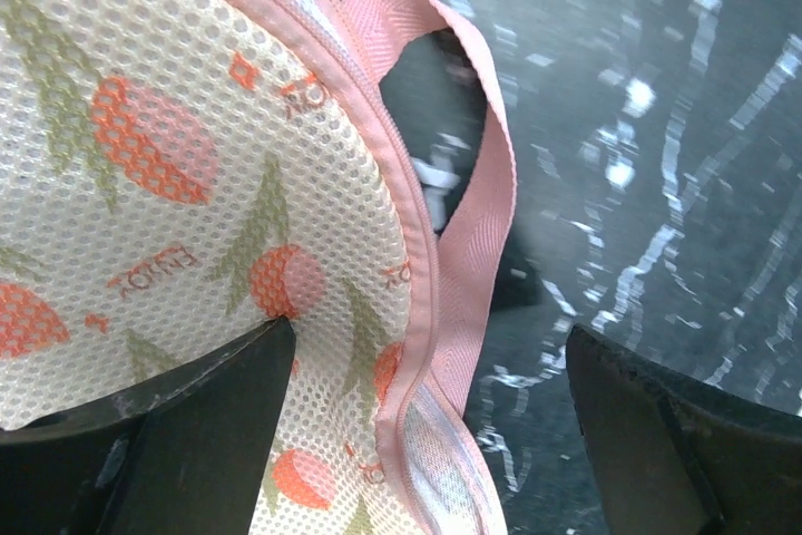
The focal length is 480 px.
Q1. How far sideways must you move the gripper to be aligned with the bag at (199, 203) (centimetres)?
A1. 5.8 cm left

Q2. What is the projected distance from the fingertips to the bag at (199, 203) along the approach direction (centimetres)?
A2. Approximately 1.1 cm

